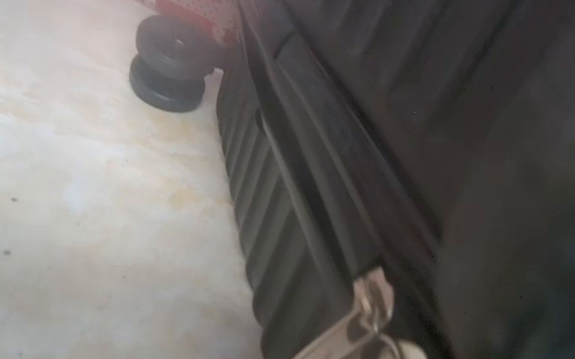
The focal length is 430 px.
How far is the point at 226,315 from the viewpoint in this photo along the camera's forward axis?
0.214 metres

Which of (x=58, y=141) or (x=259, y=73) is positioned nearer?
(x=259, y=73)

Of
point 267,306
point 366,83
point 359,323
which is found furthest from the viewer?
point 267,306

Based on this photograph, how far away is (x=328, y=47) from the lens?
0.150m

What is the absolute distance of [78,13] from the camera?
414mm

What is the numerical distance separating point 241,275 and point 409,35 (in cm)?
16.0

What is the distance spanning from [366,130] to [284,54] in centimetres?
6.1

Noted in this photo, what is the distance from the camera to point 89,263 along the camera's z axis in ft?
0.690

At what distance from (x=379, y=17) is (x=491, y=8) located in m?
0.042

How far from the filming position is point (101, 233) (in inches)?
8.88

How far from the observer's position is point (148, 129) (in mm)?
309

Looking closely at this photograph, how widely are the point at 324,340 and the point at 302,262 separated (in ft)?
0.182

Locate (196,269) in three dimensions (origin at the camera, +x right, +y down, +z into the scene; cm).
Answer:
(-4.5, 4.4, 22.9)

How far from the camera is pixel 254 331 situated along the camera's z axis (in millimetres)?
211

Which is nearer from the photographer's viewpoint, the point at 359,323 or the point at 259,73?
the point at 359,323

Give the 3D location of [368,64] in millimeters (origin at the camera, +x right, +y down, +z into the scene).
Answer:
(25, -31, 126)

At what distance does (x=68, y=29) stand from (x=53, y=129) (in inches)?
5.60

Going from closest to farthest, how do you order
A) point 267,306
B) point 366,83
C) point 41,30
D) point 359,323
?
point 359,323
point 366,83
point 267,306
point 41,30

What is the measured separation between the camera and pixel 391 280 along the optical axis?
0.100 m

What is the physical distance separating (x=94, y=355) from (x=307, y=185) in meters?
0.109

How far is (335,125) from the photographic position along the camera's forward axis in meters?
0.129

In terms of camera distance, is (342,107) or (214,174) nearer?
(342,107)

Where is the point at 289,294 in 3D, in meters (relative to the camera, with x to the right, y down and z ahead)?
(0.002, 0.043, 0.171)
